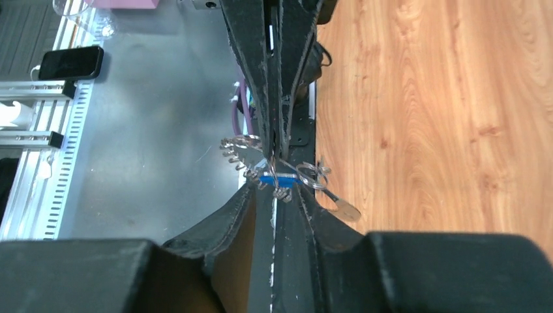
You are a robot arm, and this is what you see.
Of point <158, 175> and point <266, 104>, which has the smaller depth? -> point <266, 104>
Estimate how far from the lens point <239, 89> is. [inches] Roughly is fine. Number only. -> 21
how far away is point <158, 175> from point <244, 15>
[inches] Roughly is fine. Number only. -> 18
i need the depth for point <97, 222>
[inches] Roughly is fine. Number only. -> 20
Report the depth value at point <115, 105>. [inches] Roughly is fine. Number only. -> 22
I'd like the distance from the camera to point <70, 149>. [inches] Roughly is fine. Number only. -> 22
